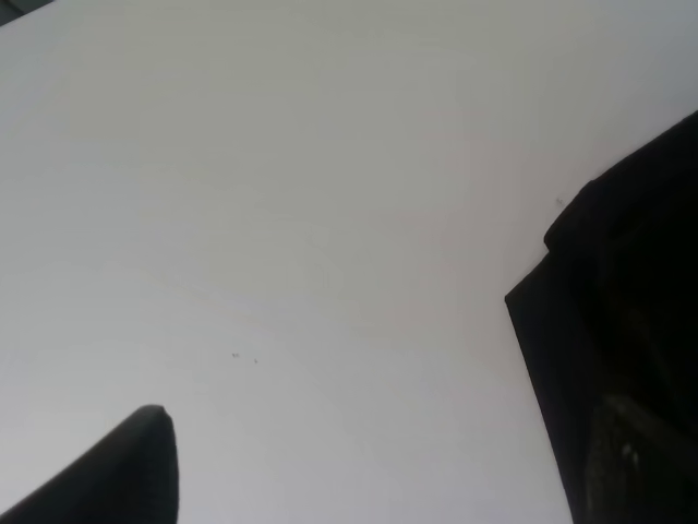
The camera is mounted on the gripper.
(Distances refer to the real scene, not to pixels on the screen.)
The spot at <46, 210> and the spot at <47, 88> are 5.6 centimetres apart.
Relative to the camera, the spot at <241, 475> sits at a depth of 28.3 centimetres.
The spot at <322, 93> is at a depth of 29.3 centimetres.
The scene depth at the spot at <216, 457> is 28.4 centimetres.
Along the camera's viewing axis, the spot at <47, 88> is 30.9 centimetres out.
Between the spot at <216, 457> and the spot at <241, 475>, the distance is 1.3 centimetres.
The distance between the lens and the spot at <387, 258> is 28.3 centimetres.
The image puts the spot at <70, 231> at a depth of 30.2 centimetres.
